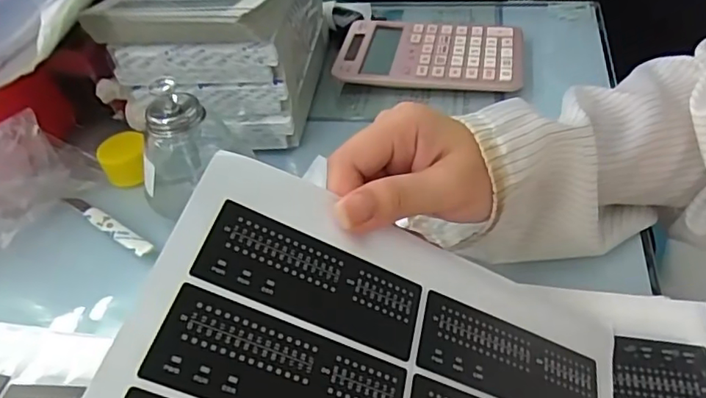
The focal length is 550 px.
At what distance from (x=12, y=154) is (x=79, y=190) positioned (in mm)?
55

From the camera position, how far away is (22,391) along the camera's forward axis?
315 millimetres

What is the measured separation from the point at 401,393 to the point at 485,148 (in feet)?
0.392

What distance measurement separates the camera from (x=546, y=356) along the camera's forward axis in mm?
254

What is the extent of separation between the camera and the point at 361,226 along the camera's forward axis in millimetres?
244

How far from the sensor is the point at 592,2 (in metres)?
0.570

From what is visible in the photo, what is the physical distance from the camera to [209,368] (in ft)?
0.648

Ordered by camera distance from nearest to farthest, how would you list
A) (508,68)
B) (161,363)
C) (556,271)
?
(161,363) < (556,271) < (508,68)

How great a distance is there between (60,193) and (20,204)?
0.027m

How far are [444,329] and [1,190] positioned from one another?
14.42 inches

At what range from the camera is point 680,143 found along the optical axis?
33.6 cm

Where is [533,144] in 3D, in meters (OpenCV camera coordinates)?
(0.090, -0.027, 0.266)

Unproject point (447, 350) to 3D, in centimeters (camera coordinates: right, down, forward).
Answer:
(4.1, 6.5, 23.7)

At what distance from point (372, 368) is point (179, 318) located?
0.248 ft

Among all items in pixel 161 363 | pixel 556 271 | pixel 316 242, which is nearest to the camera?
pixel 161 363

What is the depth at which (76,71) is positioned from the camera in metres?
0.480

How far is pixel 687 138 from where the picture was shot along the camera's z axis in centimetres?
33.8

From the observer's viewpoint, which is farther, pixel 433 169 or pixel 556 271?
pixel 556 271

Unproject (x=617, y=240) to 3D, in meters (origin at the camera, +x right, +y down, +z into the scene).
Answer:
(0.173, 0.028, 0.347)

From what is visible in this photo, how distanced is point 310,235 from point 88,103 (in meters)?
0.358

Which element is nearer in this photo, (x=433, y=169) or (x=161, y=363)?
(x=161, y=363)

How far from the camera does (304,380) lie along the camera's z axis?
0.207 m

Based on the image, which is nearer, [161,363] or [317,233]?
[161,363]
